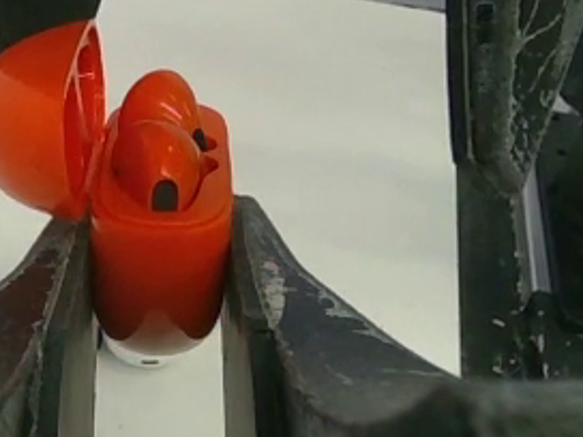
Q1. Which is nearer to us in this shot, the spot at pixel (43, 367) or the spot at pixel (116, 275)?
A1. spot at pixel (43, 367)

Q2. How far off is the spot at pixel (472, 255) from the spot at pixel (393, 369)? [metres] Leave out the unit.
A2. 0.467

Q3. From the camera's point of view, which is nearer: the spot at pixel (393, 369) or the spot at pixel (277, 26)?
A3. spot at pixel (393, 369)

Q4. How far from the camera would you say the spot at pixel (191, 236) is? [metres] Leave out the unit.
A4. 0.112

